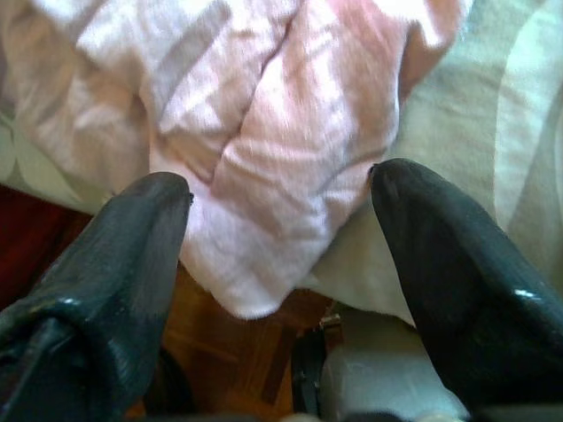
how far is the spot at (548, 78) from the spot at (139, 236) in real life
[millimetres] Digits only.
121
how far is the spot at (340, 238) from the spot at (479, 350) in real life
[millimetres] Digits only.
82
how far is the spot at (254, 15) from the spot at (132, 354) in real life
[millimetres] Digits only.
95
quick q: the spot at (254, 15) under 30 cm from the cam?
yes
